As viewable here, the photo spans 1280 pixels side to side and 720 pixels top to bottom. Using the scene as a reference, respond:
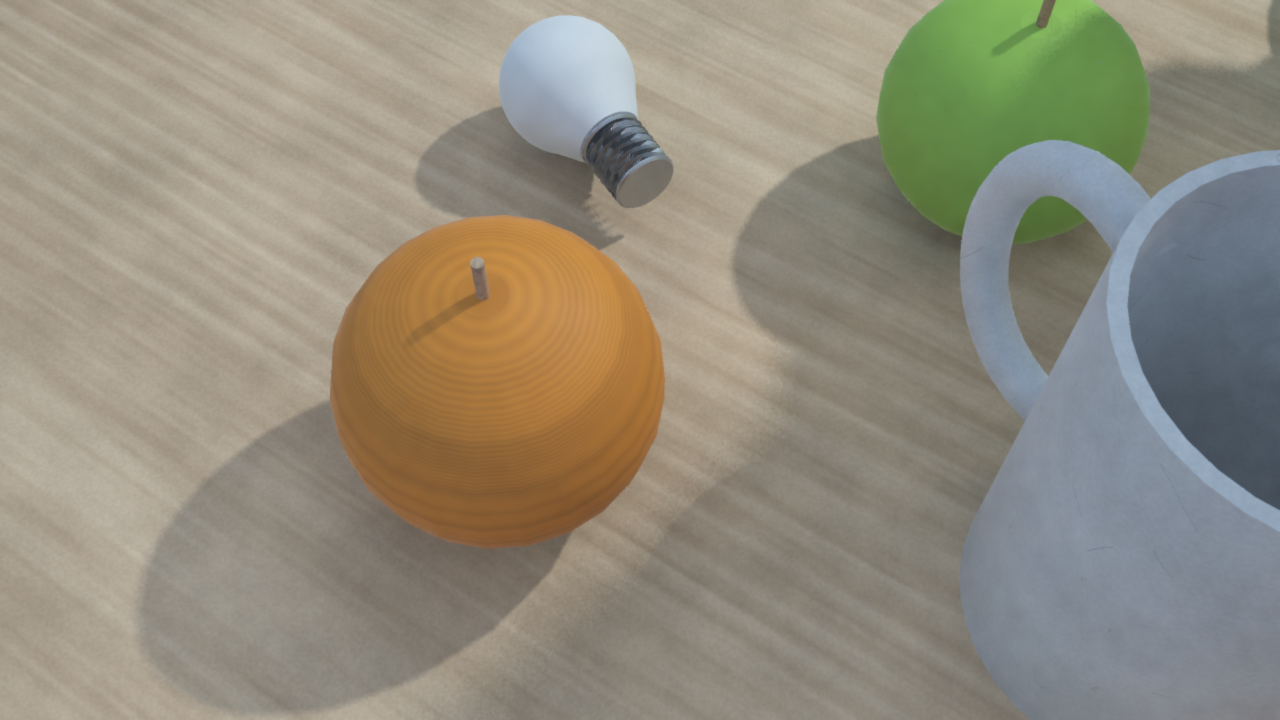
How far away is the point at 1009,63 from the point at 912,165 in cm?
3.1

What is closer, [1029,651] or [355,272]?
[1029,651]

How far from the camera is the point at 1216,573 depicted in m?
0.185

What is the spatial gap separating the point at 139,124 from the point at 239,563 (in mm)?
134

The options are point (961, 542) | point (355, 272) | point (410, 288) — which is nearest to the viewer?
point (410, 288)

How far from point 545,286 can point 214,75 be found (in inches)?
6.41

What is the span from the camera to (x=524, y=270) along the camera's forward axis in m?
0.243

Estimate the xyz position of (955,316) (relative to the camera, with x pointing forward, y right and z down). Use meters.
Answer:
(0.311, 0.076, -0.011)

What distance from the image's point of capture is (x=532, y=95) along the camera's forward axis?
0.313 m

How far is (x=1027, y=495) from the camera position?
0.226 m

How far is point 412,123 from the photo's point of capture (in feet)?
1.128

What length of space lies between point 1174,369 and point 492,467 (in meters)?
0.136

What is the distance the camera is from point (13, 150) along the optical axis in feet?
1.114

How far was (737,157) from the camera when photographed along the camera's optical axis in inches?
13.28

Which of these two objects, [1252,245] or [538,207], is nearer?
[1252,245]

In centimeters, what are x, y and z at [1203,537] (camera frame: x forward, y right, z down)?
(18.1, 7.9, 2.5)

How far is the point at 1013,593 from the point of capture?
0.789ft
